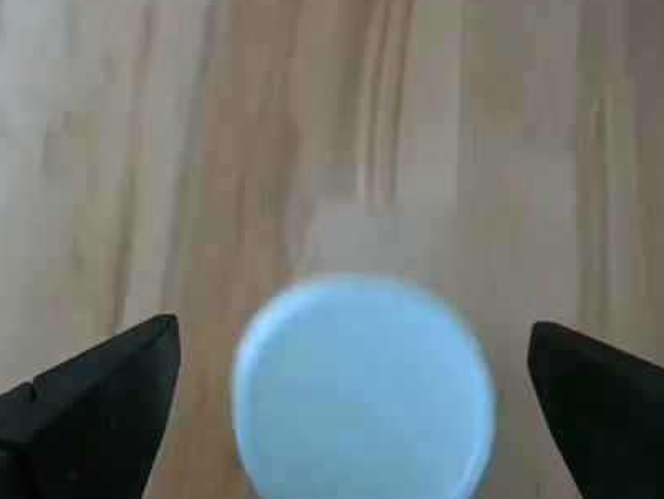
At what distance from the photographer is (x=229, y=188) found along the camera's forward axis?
14.8 centimetres

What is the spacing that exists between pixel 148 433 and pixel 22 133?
103 millimetres

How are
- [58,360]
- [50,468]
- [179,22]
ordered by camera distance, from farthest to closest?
[179,22] > [58,360] > [50,468]

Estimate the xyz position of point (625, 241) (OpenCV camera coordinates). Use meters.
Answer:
(0.083, -0.002, 0.154)

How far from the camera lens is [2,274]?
14.0cm

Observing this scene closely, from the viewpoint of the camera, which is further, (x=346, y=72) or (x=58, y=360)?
(x=346, y=72)

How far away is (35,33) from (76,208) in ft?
0.18

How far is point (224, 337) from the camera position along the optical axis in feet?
0.46

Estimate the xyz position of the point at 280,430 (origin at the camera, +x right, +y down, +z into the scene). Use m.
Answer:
(-0.007, 0.024, 0.072)

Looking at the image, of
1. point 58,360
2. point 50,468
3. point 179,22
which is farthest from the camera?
point 179,22

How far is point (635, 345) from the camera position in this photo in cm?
14.8

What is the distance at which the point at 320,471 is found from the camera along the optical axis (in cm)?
7.1

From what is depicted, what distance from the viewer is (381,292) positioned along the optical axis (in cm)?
7.7

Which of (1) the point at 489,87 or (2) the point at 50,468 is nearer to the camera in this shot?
(2) the point at 50,468

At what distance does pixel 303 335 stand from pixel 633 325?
0.376 feet

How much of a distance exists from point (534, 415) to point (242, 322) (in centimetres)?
8.1

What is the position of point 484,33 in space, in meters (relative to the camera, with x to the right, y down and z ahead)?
(0.046, -0.065, 0.163)

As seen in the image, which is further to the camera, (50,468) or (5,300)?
(5,300)

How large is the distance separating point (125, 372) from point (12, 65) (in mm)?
118

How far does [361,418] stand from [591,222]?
4.38 inches

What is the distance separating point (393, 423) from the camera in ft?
0.24

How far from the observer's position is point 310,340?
0.07 m

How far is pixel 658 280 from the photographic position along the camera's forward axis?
0.15m
